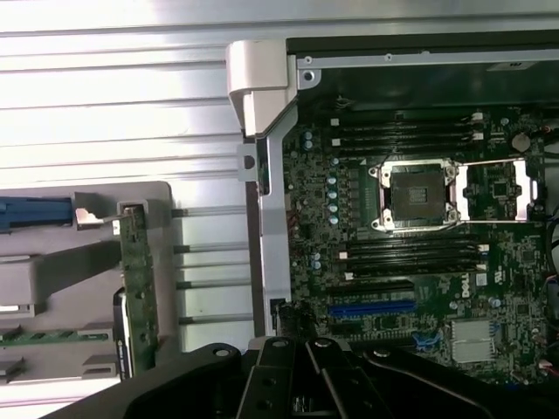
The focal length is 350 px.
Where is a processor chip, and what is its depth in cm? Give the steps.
Position in the image: (417, 192)
Endpoints: (392, 196), (446, 193)
Span in pixels = √((446 - 392)² + (196 - 193)²) = 54 px
Physical span ≈ 5.8 cm
Depth = focal length × physical span / span in pixels = 350 × 5.8 / 54 = 37.6 cm
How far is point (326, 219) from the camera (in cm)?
36.1
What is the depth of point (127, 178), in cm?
37.6
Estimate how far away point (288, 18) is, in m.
0.369
